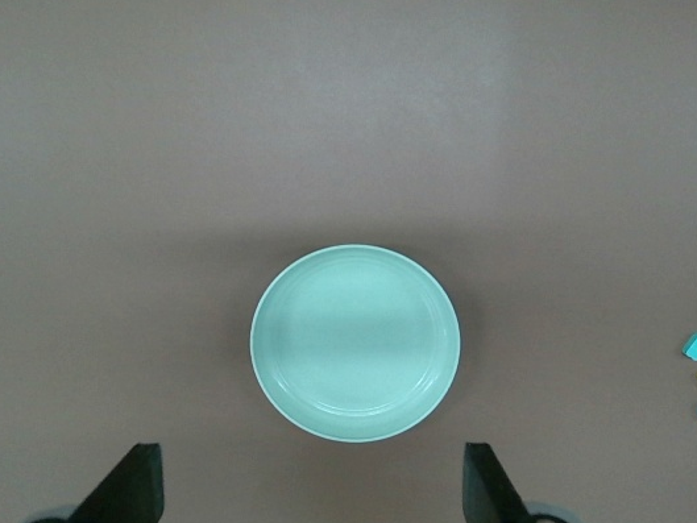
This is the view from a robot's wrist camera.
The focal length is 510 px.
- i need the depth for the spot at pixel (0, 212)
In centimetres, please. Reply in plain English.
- Relative to the camera, the spot at pixel (0, 212) sits at a depth of 48.5 centimetres.
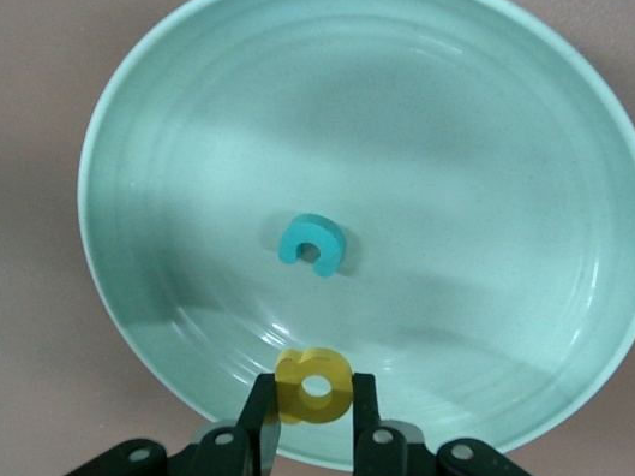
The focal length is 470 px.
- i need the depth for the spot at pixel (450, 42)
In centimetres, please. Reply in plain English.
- Relative to the camera, the spot at pixel (450, 42) sits at a depth of 13.8 centimetres.
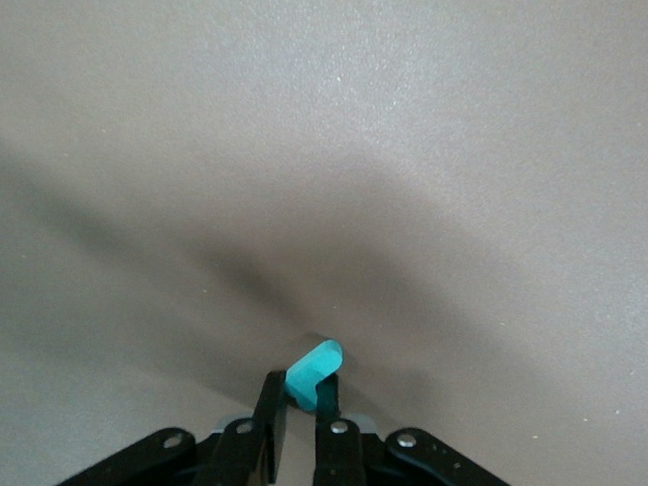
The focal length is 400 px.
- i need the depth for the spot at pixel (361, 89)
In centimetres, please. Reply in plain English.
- Relative to the camera, the spot at pixel (361, 89) sits at a depth of 13.2 centimetres.
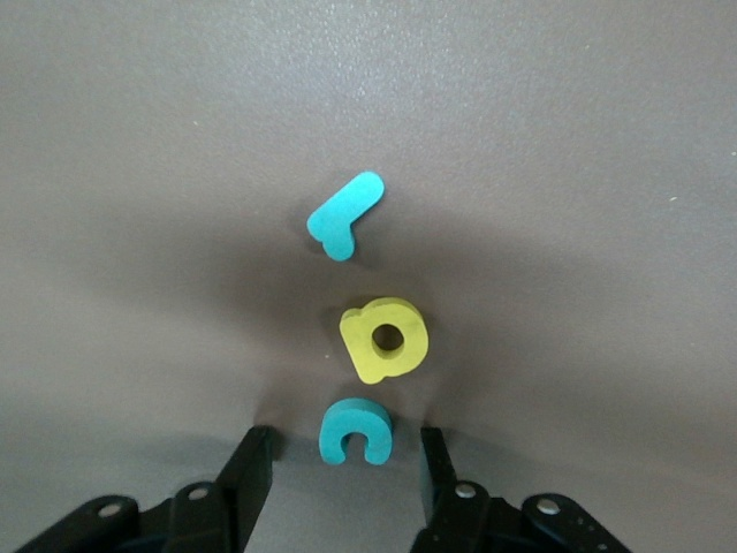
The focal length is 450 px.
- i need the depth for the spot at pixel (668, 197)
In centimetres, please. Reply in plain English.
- Relative to the camera, the spot at pixel (668, 197) sits at a depth of 13.5 centimetres.
